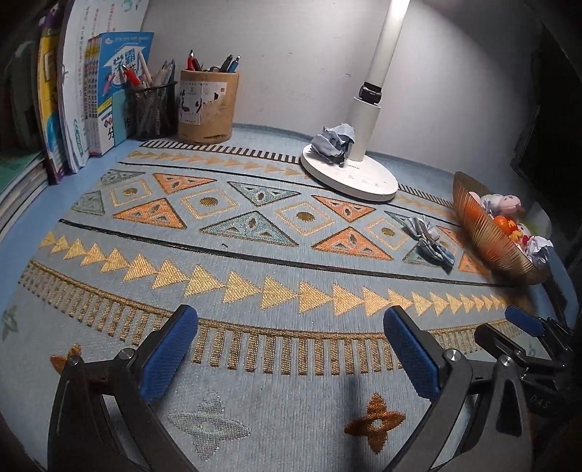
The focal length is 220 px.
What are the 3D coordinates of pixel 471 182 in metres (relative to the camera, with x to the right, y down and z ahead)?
(0.384, -0.126, 0.338)

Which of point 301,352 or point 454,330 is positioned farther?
point 454,330

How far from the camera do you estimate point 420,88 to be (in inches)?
11.72

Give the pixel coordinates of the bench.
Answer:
[22,254]

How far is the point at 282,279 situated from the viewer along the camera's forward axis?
0.170 metres

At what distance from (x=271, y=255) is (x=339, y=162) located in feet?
0.639

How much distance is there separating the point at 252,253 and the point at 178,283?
65 millimetres

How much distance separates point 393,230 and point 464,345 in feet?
0.523

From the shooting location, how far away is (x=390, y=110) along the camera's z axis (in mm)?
342

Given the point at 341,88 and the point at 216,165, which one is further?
the point at 341,88

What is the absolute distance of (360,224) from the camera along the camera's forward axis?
0.243 meters

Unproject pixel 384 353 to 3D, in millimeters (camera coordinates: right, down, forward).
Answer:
(70, 81, 137)

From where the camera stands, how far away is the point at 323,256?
0.196 m

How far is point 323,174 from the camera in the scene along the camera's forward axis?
277 mm

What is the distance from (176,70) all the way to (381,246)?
45.2 cm

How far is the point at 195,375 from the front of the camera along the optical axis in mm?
105

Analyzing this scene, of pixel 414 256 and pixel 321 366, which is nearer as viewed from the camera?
pixel 321 366

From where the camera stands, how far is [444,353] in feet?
0.200
